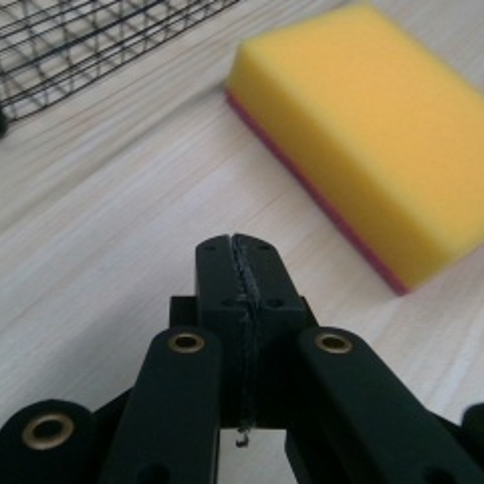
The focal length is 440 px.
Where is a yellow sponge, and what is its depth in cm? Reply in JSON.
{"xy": [418, 164], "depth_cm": 14.4}
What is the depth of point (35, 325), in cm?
13.5
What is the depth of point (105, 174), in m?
0.165
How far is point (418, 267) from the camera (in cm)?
14.2
